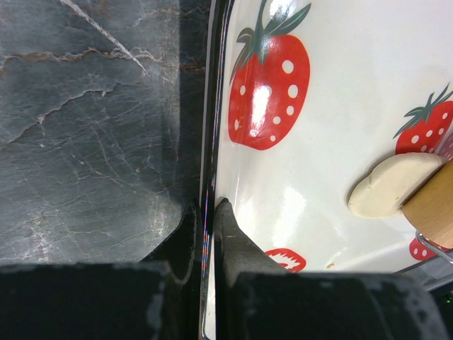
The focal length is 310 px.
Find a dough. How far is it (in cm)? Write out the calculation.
Position in the image: (380, 194)
Opposite edges: (363, 216), (420, 153)
Size in the image = √((420 − 363)² + (216 − 153)²) = 85 px
Actual size ≈ 5.5 cm
Depth = focal length × actual size ÷ size in the image = 310 × 5.5 ÷ 85 = 20.1 cm
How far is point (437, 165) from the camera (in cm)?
20.6
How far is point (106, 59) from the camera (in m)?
0.099
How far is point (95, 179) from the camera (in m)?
0.124
